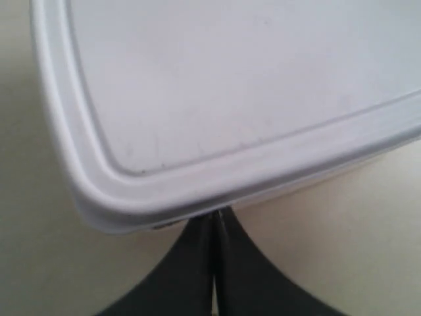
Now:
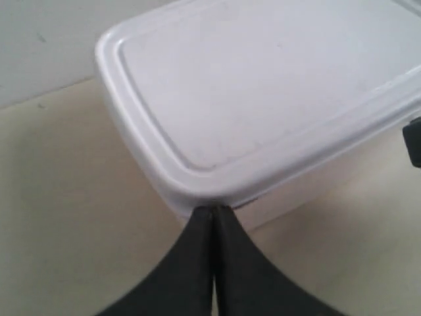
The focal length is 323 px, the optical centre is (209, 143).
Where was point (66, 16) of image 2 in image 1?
out of view
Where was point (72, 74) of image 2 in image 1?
out of view
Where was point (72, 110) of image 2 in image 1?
out of view
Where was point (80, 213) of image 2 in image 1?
out of view
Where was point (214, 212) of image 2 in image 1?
on the gripper
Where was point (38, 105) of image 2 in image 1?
out of view
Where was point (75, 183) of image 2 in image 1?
out of view
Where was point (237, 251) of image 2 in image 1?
on the gripper
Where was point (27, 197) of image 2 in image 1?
out of view
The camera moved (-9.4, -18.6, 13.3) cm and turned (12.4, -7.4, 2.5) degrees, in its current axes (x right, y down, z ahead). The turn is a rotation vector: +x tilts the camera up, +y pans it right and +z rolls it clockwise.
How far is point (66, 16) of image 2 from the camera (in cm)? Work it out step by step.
Match in image 1: out of view, so can't triangulate
Depth by eye ≈ 21.7 cm
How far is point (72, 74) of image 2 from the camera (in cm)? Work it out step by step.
Match in image 1: out of view, so can't triangulate
Depth by eye ≈ 25.1 cm
